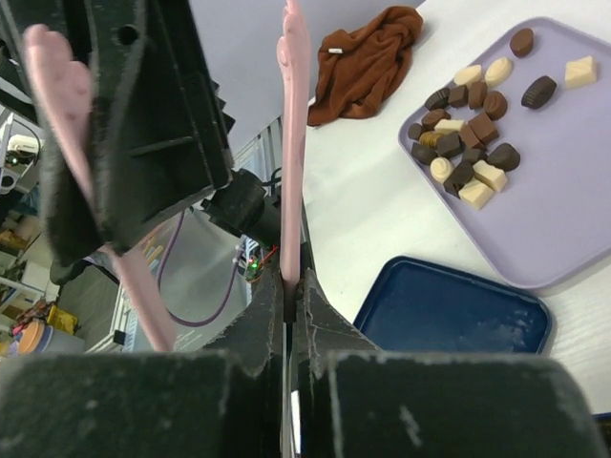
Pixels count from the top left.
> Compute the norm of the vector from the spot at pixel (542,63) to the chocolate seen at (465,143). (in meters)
0.124 m
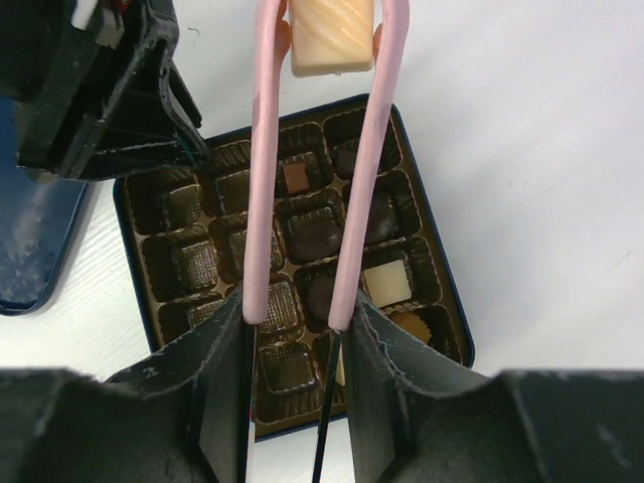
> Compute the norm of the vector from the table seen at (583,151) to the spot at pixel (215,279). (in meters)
0.282 m
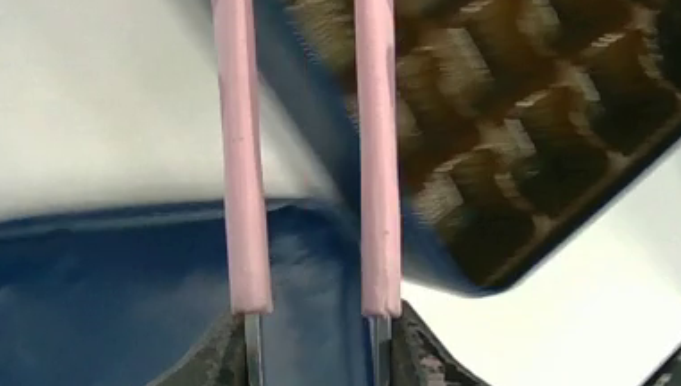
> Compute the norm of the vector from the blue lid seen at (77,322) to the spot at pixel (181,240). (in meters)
0.049 m
